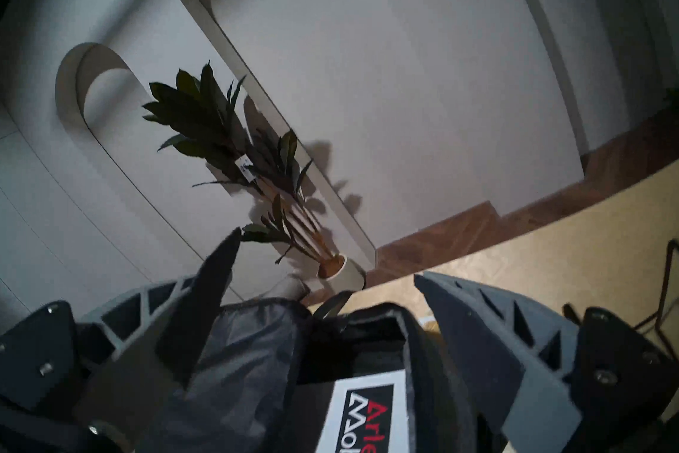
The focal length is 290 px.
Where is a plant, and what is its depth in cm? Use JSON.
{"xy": [196, 110], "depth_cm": 122.7}
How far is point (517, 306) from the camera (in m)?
0.07
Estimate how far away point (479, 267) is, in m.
0.45
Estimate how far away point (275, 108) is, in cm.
163.7
